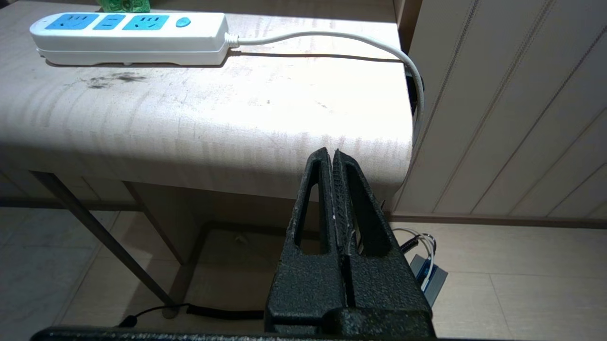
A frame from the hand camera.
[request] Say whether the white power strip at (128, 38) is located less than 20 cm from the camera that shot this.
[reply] No.
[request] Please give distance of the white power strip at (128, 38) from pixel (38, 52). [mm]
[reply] 128 mm.
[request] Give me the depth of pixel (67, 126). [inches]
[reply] 10.7 in.
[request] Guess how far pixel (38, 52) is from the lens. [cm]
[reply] 32.6 cm.
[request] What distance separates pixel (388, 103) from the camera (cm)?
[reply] 26.3 cm.
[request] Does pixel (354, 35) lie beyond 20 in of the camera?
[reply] No.
